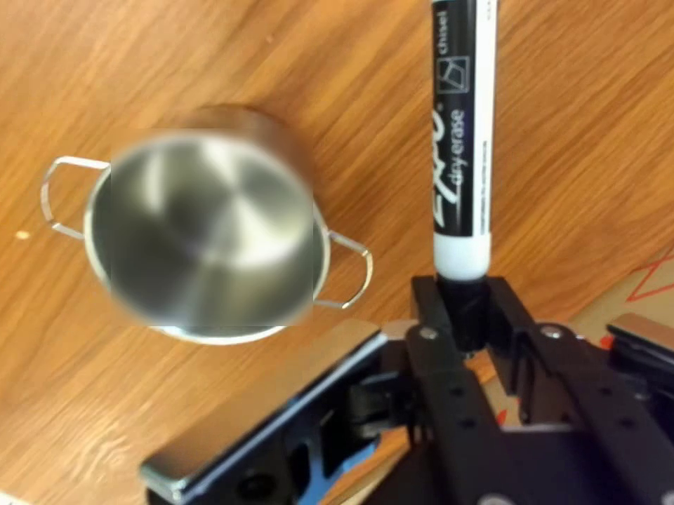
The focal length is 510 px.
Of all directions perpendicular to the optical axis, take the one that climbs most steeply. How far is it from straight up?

Around 63 deg.

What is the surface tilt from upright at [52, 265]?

Around 90 deg.

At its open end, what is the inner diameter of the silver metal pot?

Around 9.0 centimeters.

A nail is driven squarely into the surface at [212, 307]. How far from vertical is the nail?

Around 90 deg.

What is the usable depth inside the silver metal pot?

Around 6.8 centimeters.

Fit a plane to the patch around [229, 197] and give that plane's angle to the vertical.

Around 88 deg.

